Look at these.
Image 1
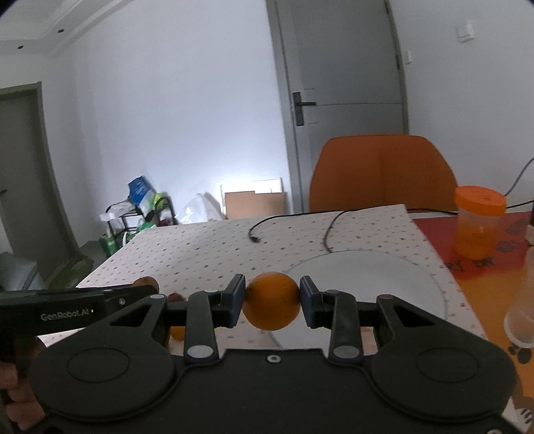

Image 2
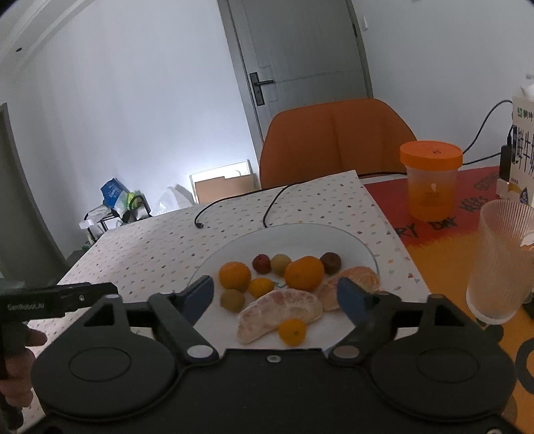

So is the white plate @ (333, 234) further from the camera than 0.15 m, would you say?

yes

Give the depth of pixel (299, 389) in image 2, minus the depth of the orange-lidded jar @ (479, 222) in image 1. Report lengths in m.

-0.25 m

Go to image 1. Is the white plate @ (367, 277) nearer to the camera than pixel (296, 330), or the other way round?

pixel (296, 330)

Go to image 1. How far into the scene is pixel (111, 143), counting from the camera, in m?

1.83 m

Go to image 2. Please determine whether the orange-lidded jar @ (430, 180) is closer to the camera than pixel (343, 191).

yes

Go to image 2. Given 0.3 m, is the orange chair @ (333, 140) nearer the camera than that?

no

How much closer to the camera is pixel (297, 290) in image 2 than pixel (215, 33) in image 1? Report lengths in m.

1.16 m

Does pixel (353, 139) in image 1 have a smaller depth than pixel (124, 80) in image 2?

yes

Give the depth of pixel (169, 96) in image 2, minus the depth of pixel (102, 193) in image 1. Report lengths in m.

-0.53 m

